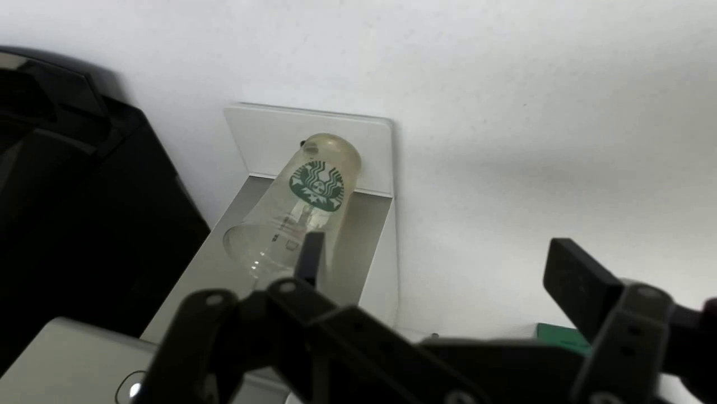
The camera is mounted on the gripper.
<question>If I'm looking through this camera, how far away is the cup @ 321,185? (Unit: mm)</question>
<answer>356 millimeters.</answer>
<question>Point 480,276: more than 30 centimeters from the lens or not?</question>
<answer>Yes.</answer>
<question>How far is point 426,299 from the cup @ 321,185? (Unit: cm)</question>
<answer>34.2 centimeters.</answer>
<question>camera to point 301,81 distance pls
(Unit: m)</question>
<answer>0.398 meters.</answer>
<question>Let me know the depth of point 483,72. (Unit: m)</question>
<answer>0.338 meters.</answer>
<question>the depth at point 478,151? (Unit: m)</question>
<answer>0.397 meters.</answer>
